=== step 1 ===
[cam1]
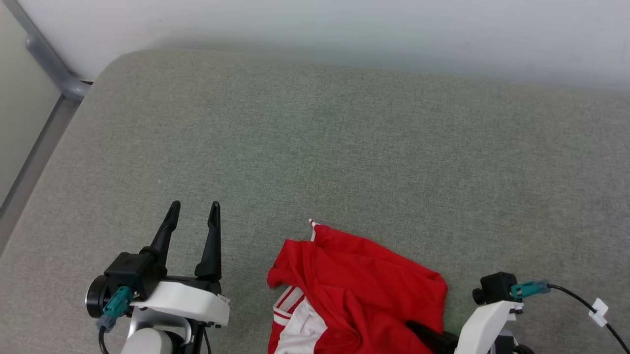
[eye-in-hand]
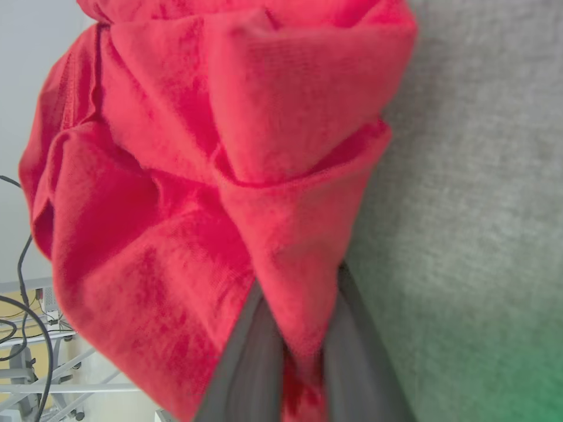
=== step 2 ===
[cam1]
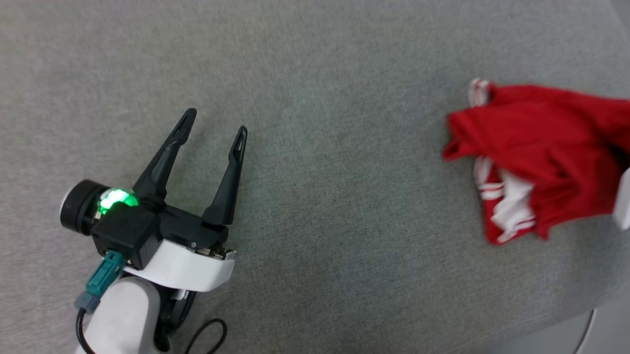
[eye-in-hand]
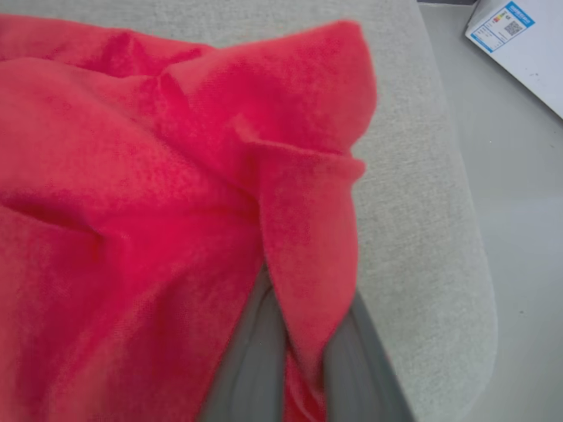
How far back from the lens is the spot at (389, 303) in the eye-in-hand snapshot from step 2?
Approximately 6.1 in.
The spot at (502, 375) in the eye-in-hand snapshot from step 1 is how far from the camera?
Looks like 2.3 in.
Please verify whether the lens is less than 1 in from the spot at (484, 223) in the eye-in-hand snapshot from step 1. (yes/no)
No.
